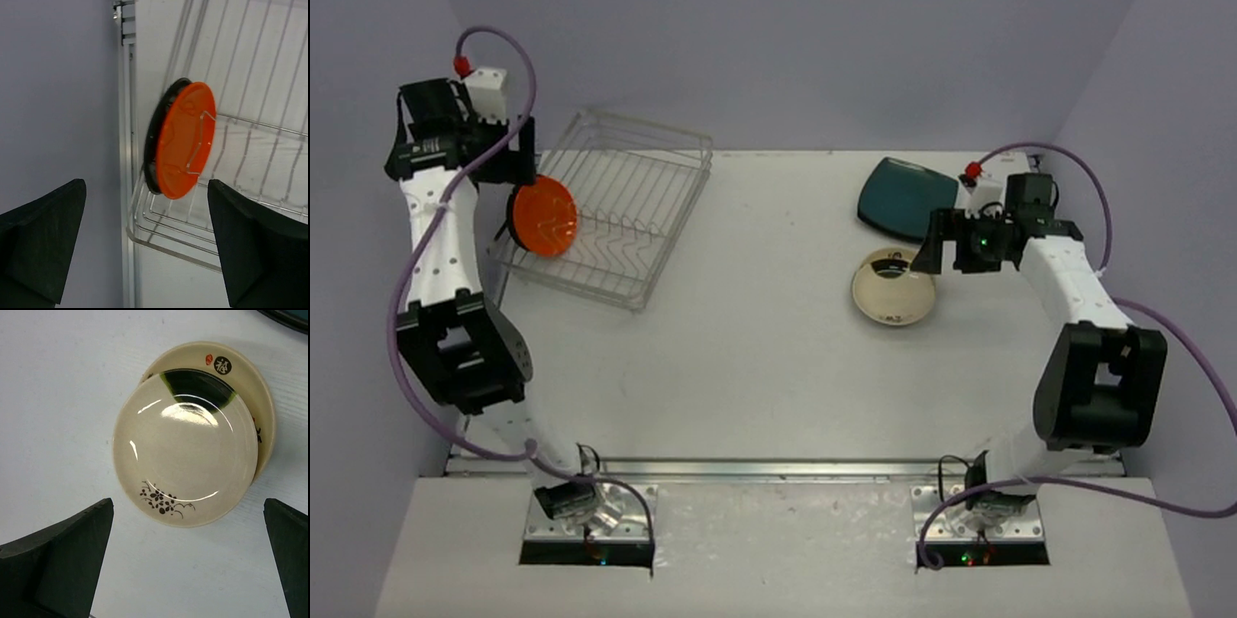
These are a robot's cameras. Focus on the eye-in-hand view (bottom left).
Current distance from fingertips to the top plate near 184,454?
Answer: about 113 mm
